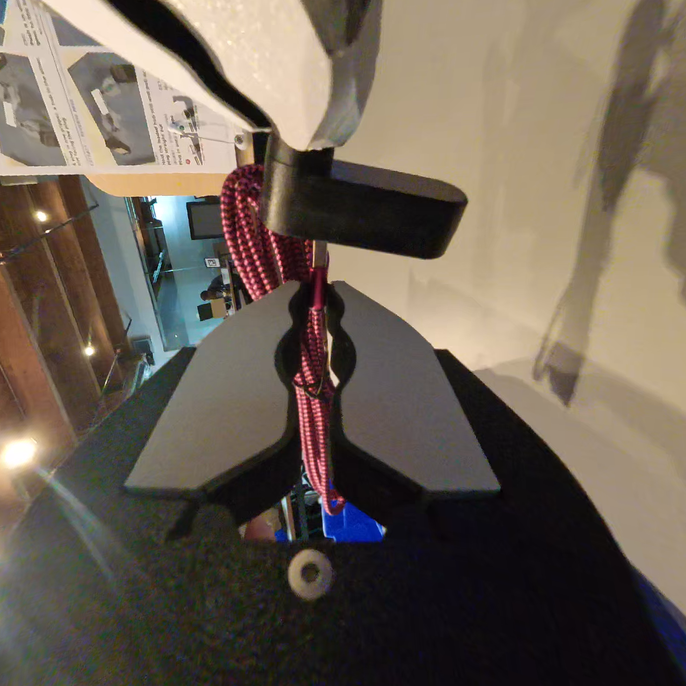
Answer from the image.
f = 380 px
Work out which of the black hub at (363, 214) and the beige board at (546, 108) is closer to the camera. The black hub.
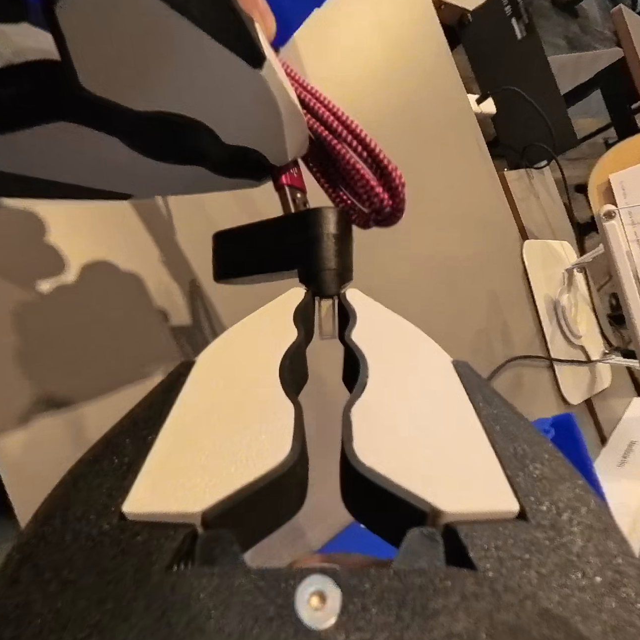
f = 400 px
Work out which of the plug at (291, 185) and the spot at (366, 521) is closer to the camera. The spot at (366, 521).
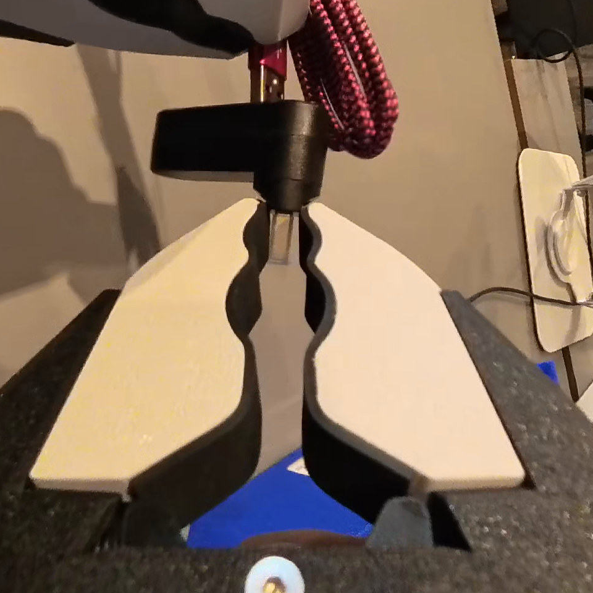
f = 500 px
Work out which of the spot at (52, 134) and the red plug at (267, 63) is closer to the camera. The red plug at (267, 63).
